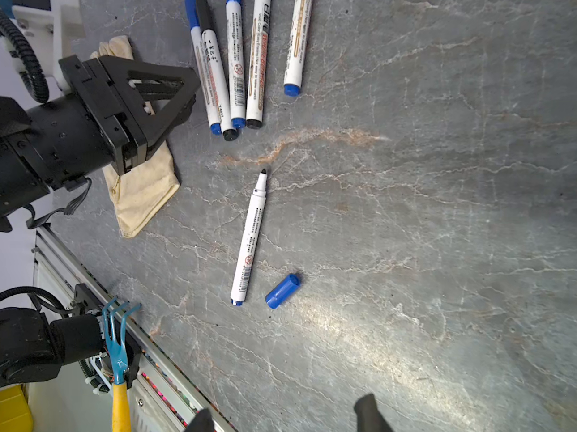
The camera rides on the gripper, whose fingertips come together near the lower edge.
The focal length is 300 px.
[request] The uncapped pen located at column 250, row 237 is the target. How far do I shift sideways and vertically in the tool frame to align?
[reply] left by 3.1 cm and down by 2.4 cm
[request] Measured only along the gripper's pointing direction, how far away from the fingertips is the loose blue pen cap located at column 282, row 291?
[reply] 15.6 cm
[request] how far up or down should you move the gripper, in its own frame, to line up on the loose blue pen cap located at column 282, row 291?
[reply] down by 5.6 cm
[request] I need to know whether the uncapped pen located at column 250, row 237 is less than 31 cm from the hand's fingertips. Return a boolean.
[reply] true
